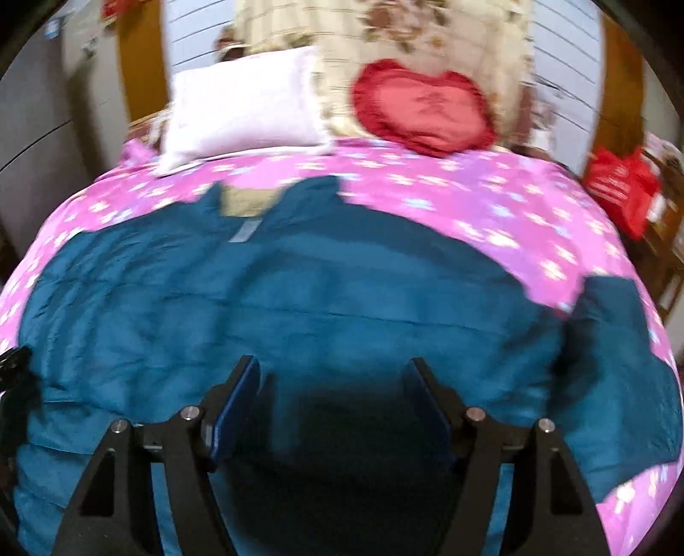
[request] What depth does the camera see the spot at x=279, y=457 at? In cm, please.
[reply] 10.7 centimetres
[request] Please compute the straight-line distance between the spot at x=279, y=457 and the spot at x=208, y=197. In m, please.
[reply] 0.296 metres
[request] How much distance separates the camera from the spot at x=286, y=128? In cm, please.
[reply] 49.1 centimetres
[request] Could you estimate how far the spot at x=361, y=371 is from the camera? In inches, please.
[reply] 5.2 inches
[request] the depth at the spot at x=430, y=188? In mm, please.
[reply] 371 millimetres
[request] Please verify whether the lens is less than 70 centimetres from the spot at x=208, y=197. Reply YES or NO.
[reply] YES
